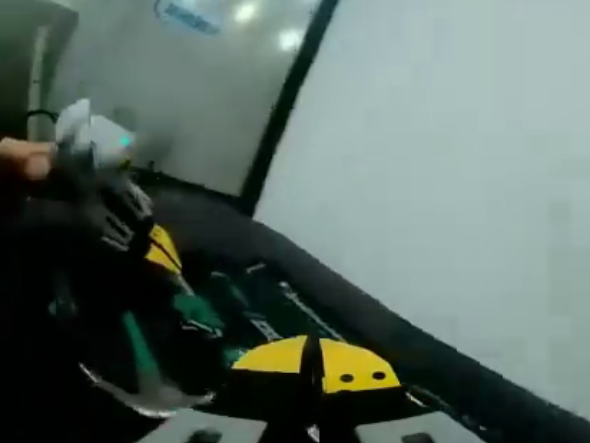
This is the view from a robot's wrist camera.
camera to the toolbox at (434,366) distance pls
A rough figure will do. The toolbox at (434,366) sits about 362mm away.
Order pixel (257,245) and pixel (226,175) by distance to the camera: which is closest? pixel (257,245)
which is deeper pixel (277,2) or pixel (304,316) Probably pixel (277,2).
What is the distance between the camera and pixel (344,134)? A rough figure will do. Depth: 818mm.
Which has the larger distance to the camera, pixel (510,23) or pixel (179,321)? Looks like pixel (510,23).
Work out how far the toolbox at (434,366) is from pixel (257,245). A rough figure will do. 450mm or so.
